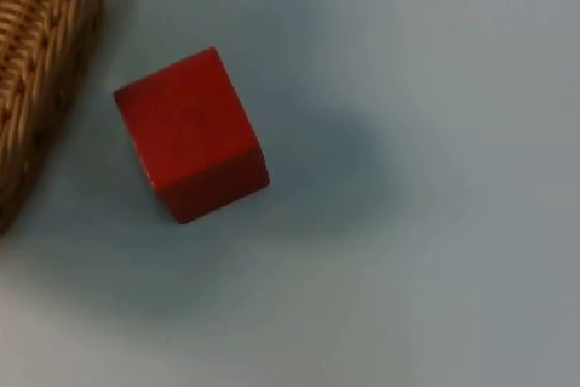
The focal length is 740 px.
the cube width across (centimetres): 5
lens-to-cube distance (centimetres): 31
